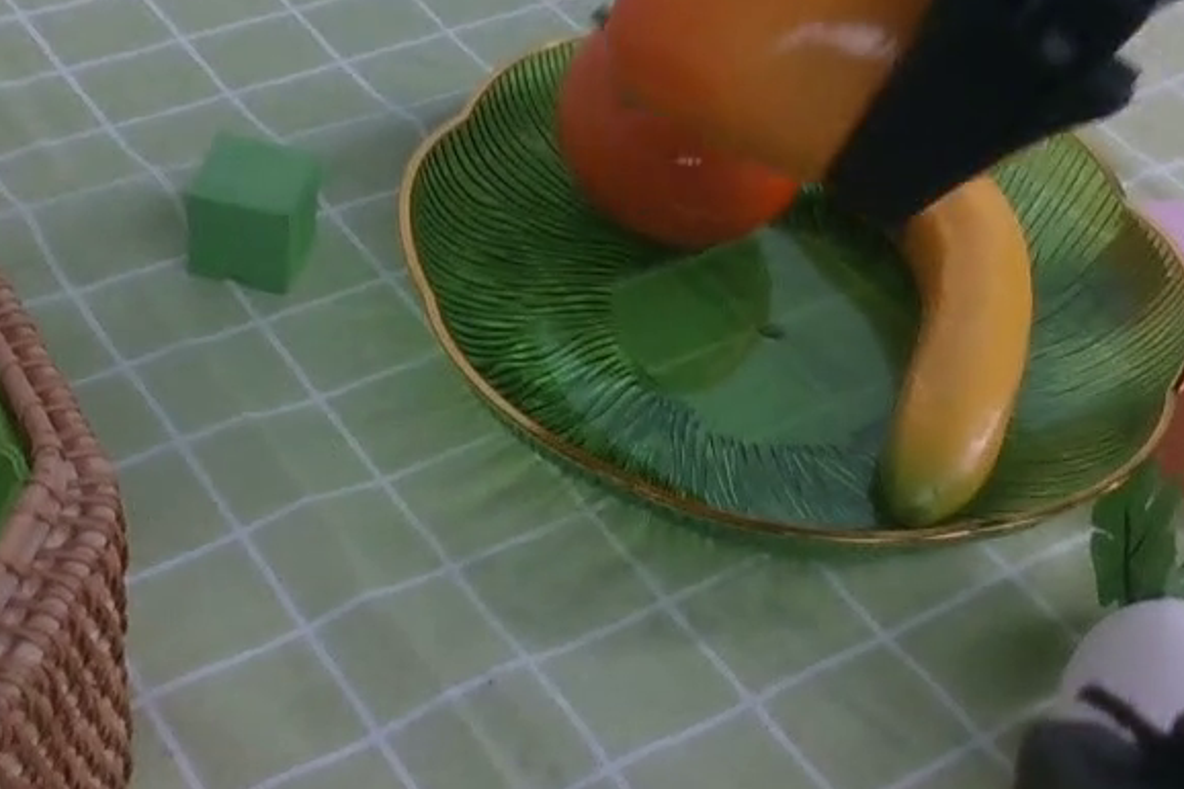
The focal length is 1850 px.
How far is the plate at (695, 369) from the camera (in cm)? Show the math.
True span ≈ 24.0 cm
Opposite edges: (403, 236), (1179, 386)
Span in pixels = √((1179 - 403)² + (386 - 236)²) = 790 px
Depth = focal length × true span / span in pixels = 1850 × 24.0 / 790 = 56.2 cm
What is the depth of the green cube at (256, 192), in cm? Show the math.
True span ≈ 4.9 cm
Opposite edges: (235, 282), (268, 142)
Span in pixels = √((268 - 235)² + (282 - 142)²) = 144 px
Depth = focal length × true span / span in pixels = 1850 × 4.9 / 144 = 63.0 cm
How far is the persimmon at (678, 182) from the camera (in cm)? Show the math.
True span ≈ 7.5 cm
Opposite edges: (559, 90), (745, 234)
Span in pixels = √((745 - 559)² + (234 - 90)²) = 235 px
Depth = focal length × true span / span in pixels = 1850 × 7.5 / 235 = 59.0 cm
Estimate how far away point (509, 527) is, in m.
0.56
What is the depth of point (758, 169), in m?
0.57
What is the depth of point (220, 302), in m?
0.62
